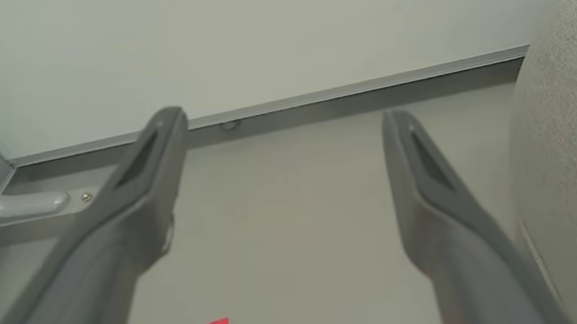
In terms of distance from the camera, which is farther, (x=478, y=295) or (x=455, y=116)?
(x=455, y=116)

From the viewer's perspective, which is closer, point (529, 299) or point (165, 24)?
point (529, 299)

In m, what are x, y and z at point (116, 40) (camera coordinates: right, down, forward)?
(-0.242, -0.170, 0.668)

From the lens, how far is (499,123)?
2.291 ft

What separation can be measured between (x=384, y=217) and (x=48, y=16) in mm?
525

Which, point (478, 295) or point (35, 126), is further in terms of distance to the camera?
point (35, 126)

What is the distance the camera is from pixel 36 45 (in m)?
0.672

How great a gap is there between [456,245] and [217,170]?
736 millimetres

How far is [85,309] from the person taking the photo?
6.9cm

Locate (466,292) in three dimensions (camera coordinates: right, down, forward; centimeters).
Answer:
(2.5, 1.8, 7.4)

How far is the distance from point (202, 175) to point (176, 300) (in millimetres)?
210

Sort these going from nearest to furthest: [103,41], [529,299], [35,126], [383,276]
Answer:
[529,299] → [383,276] → [103,41] → [35,126]

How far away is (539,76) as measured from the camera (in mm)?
364

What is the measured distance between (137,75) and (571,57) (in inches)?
22.32

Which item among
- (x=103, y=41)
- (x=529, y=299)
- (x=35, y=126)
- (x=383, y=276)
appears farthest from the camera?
(x=35, y=126)

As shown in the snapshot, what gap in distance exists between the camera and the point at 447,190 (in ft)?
0.287

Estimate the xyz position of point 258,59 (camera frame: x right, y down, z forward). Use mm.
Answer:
(-43, -147, 693)

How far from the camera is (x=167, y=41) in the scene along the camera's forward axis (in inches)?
26.33

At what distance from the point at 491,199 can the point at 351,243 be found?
179 millimetres

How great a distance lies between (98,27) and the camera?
25.61 inches

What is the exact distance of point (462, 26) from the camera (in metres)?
0.654

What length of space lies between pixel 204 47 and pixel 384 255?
0.362 m

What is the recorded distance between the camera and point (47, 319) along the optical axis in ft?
0.217
